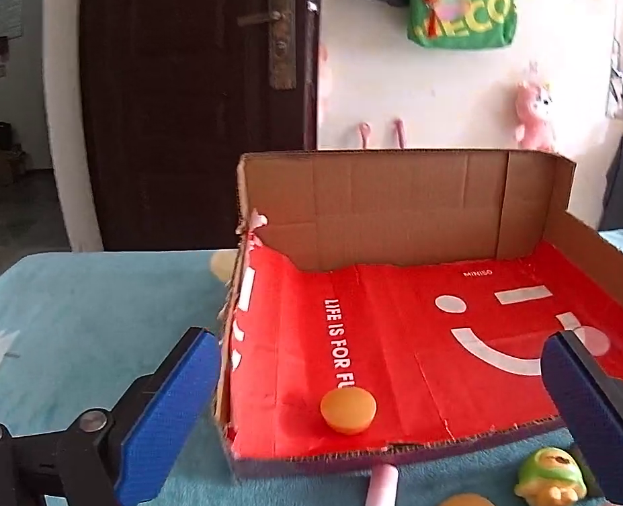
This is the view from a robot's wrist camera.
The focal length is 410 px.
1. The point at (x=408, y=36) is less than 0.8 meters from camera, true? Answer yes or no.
No.
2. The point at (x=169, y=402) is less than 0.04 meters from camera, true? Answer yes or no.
No.
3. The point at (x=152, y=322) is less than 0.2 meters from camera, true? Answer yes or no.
No.
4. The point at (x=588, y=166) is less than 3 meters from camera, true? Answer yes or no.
Yes.
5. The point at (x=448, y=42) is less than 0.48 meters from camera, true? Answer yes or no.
No.
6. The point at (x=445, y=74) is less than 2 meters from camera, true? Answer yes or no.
Yes.
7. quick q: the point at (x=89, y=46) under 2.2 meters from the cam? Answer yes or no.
Yes.
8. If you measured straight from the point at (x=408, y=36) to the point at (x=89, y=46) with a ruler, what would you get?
~0.992 meters.
